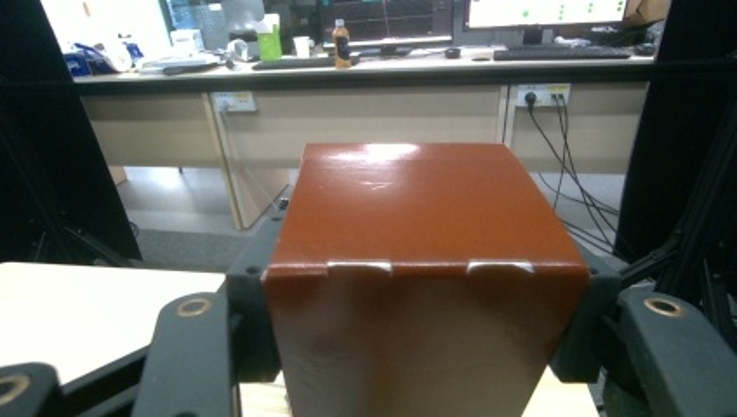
What is the distance between the camera and pixel [508, 256]? [centimetres]

6.7

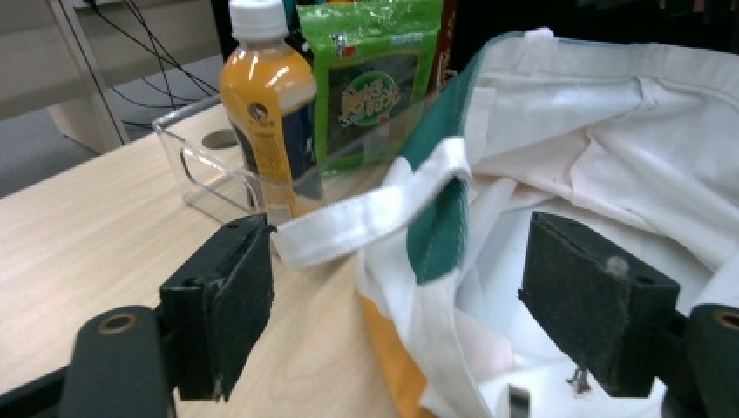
What is the distance between the camera and pixel [255, 328]? [centimetres]

8.6

